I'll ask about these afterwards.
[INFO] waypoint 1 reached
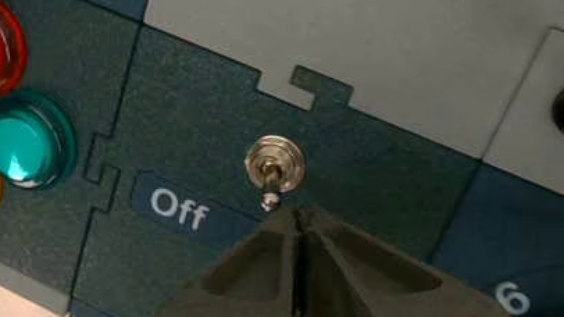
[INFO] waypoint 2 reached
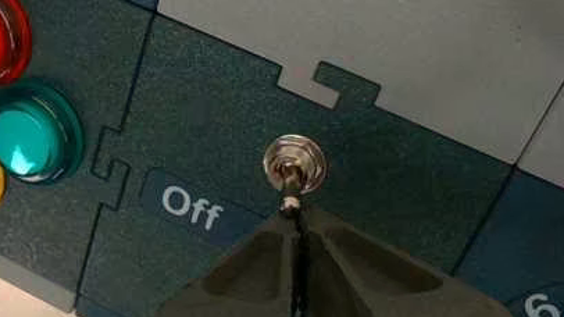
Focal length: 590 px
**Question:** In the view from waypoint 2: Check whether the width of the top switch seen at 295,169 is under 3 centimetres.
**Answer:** Yes.

